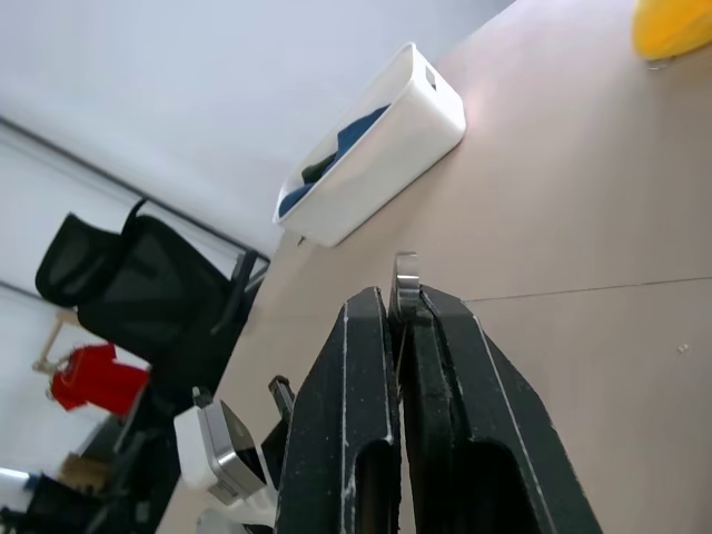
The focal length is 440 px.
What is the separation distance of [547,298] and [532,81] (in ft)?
0.80

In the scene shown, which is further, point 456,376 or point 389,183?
point 389,183

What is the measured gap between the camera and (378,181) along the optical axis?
48.6 centimetres

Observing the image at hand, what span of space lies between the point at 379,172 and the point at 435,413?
0.43 meters

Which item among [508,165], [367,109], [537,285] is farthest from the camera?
[367,109]

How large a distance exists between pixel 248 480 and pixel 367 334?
187 millimetres

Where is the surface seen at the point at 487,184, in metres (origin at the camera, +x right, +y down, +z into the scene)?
(0.122, -0.073, 0.388)

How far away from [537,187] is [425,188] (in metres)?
0.15

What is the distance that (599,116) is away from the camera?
0.32 meters

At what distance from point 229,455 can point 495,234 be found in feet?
0.81

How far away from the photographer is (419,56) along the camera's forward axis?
45.7cm

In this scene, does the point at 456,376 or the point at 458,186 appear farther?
the point at 458,186

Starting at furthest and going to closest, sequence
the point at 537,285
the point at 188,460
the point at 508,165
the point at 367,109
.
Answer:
1. the point at 367,109
2. the point at 508,165
3. the point at 537,285
4. the point at 188,460

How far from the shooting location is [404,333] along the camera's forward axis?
0.256ft

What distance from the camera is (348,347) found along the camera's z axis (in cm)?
7.1

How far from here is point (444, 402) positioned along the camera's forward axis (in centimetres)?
6.2

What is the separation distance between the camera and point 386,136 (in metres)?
0.44

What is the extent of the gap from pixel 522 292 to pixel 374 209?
0.843ft

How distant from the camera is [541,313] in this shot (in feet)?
0.90

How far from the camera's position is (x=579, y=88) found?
35.5 cm

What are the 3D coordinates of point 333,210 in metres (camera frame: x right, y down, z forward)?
(-0.020, -0.066, 0.520)

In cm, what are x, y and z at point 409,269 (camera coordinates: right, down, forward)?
(1.1, 0.1, 8.3)

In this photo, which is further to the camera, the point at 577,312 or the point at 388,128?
the point at 388,128
